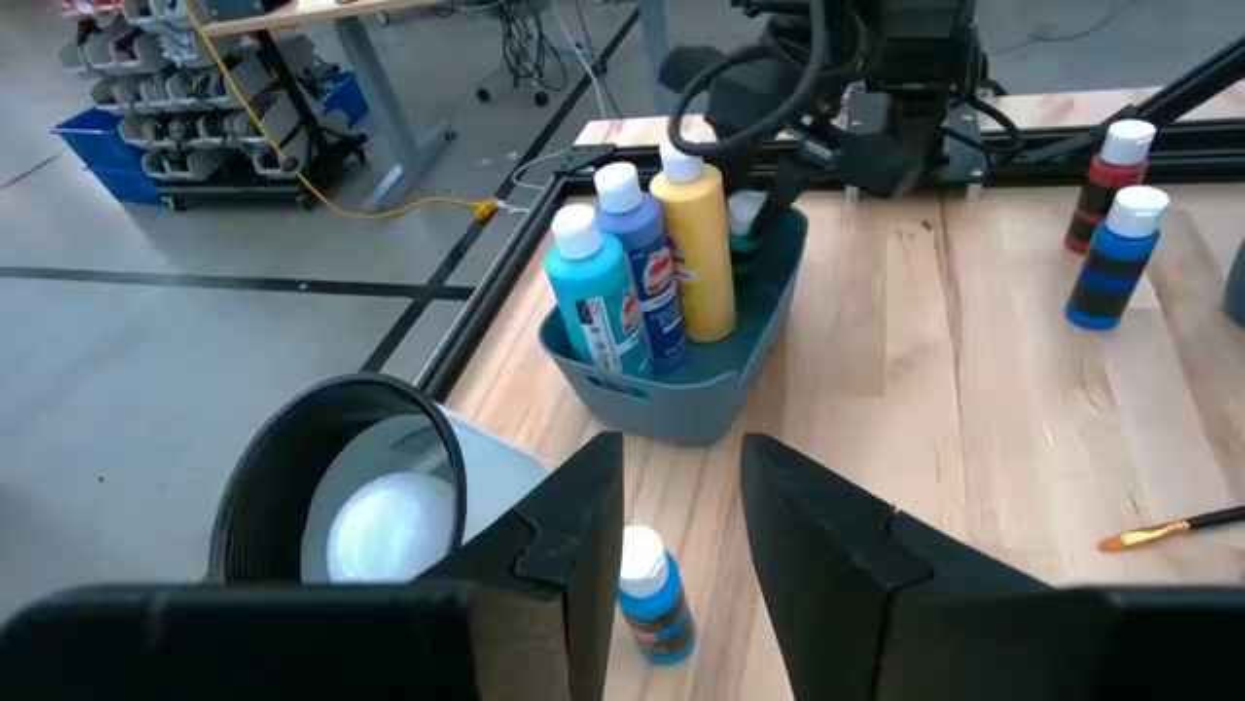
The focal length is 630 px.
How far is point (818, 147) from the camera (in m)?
0.411
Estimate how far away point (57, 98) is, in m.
4.030
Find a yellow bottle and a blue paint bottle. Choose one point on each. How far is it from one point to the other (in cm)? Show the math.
Yellow bottle: pixel (685, 185), depth ≈ 41.4 cm
Blue paint bottle: pixel (1125, 234), depth ≈ 39.8 cm
Gap in the image plane ≈ 28.2 cm
Depth gap = 41.4 - 39.8 = 1.6 cm
Total distance = sqrt(gap in the image plane^2 + depth gap^2) = sqrt(28.2^2 + 1.6^2) = 28.2 cm
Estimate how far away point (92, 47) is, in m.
2.489
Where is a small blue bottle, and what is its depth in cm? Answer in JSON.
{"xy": [650, 585], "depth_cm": 28.8}
